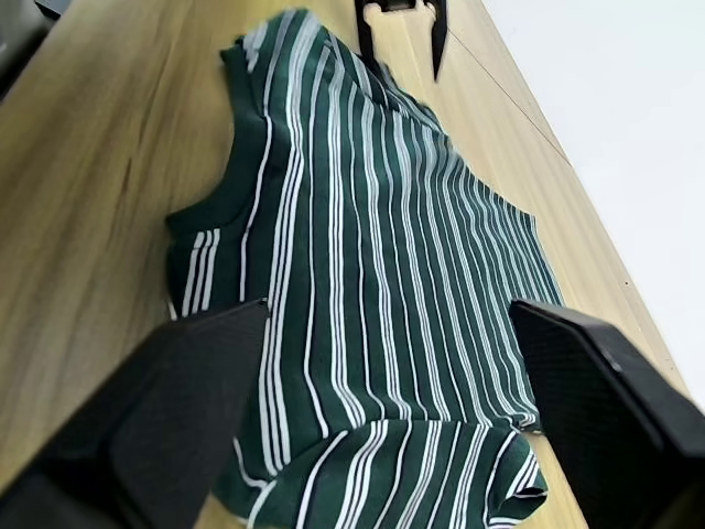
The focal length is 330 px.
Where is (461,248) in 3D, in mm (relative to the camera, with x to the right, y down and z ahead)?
(91, -31, 304)

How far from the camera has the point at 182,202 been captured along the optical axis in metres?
0.161

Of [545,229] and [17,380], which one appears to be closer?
[17,380]

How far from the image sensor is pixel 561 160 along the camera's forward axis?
79.1 centimetres

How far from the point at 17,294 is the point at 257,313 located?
0.307 feet

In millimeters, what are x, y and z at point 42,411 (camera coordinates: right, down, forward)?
(-103, 42, 107)

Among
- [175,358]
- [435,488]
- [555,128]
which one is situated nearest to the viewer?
[175,358]

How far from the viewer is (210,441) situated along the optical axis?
0.074m

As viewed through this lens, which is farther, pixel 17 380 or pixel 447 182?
pixel 447 182

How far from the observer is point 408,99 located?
1.132 ft

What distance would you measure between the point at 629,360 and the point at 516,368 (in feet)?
0.764

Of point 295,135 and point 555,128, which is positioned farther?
point 555,128

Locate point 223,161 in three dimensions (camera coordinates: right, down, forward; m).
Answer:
(-0.076, -0.067, 0.184)

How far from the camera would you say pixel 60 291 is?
122 mm

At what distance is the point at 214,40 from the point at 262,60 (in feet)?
0.113

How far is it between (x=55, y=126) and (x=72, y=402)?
0.115 meters

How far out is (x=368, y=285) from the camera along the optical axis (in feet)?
0.686

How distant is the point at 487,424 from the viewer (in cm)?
22.1

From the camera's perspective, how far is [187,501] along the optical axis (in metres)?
0.067

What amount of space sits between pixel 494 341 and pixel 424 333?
0.265 feet

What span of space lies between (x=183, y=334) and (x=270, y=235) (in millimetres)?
110

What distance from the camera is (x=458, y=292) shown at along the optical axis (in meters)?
0.275

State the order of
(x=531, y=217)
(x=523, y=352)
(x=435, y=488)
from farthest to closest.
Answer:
(x=531, y=217)
(x=435, y=488)
(x=523, y=352)
